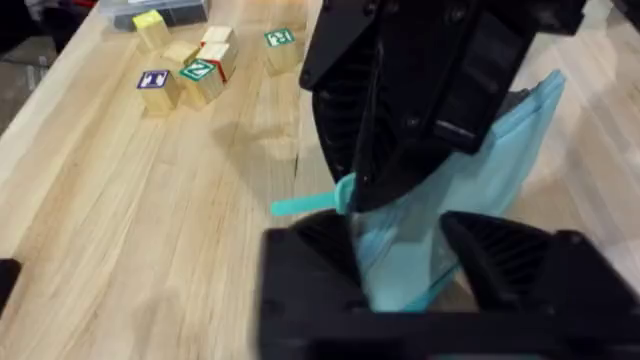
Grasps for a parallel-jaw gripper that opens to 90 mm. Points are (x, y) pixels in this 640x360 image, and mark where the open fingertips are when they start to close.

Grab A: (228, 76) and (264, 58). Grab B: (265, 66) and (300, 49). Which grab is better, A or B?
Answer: B

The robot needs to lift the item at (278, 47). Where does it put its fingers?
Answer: [[259, 62], [304, 49]]

